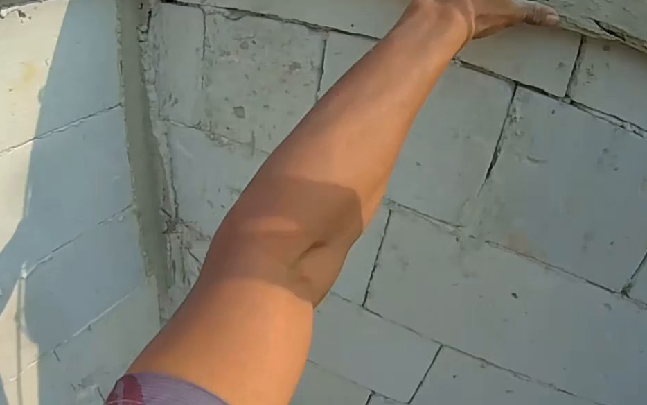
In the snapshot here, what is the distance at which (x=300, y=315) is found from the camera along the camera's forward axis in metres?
0.212

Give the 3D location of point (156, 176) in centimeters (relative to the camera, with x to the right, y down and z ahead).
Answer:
(-31.1, -4.8, 75.6)

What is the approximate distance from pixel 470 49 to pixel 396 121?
0.235 meters

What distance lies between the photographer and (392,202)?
22.59 inches

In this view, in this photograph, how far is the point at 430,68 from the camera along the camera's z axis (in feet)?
0.932

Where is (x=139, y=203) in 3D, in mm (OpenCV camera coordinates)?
(-353, 2, 770)

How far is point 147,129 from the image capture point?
2.322 ft

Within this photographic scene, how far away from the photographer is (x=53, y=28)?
47.5 cm

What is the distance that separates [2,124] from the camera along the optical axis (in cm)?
45.8

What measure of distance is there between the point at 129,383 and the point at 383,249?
1.551 feet

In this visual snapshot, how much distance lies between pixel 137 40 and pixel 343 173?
0.558 meters

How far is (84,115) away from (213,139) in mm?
216

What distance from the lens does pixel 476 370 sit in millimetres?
626

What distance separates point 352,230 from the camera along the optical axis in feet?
0.845

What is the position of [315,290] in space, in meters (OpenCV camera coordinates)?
(-0.004, 0.050, 0.240)

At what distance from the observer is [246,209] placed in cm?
22.5

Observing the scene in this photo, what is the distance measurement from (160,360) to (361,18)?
1.411 ft
